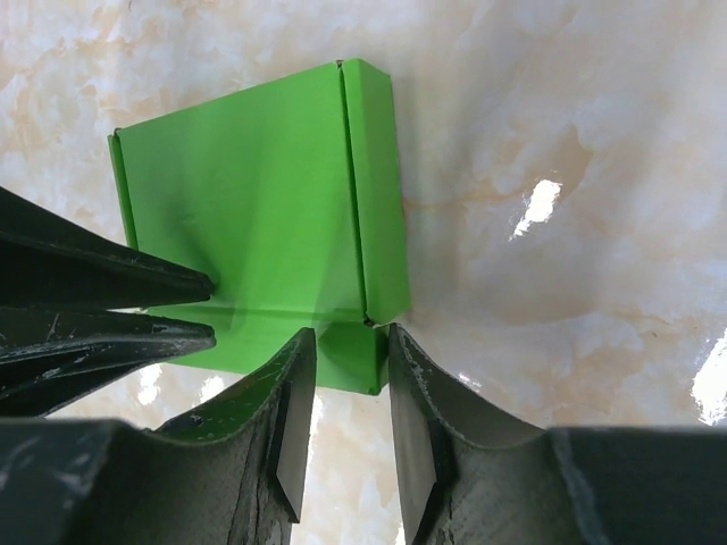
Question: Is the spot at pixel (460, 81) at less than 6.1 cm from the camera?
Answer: No

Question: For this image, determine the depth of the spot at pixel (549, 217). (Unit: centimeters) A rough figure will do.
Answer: 13 cm

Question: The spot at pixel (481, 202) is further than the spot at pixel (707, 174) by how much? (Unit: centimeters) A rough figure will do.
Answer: 3 cm

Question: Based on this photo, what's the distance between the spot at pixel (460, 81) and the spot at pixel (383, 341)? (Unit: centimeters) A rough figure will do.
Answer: 9 cm

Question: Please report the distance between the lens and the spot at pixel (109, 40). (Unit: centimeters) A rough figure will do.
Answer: 22 cm

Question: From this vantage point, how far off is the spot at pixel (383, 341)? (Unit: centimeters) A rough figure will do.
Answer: 15 cm

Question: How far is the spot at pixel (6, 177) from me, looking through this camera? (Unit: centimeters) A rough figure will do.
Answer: 31 cm

